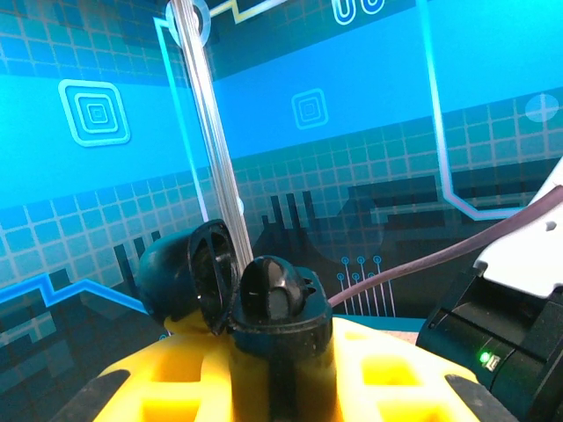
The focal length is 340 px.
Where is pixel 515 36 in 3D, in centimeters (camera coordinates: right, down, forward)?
(37.1, -27.6, 53.8)

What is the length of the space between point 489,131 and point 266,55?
466 millimetres

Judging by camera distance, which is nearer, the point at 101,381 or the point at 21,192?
the point at 101,381

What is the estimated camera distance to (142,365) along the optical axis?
66mm

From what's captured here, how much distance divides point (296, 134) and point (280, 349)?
2.384 feet

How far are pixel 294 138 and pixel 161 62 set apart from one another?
338 mm

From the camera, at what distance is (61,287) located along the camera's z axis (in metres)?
0.532

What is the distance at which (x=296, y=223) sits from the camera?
81.7cm

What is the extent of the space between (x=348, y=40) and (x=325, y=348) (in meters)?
0.700

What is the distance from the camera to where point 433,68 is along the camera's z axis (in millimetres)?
602

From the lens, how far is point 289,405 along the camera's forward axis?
61mm

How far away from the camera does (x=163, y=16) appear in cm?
77.0

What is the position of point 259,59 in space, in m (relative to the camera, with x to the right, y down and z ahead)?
(-0.049, -0.334, 0.754)

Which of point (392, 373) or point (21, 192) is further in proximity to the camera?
point (21, 192)

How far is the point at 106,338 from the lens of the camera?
584mm

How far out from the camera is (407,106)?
63.9 cm

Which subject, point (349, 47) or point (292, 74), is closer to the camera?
point (349, 47)

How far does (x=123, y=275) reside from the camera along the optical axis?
0.624 metres

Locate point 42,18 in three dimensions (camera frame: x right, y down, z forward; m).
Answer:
(-0.388, -0.313, 0.551)

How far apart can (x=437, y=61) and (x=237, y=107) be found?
43.4cm

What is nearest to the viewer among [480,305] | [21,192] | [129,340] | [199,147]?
[480,305]

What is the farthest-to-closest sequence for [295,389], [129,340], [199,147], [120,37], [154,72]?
[199,147] → [154,72] → [120,37] → [129,340] → [295,389]

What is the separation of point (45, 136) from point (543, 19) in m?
0.793
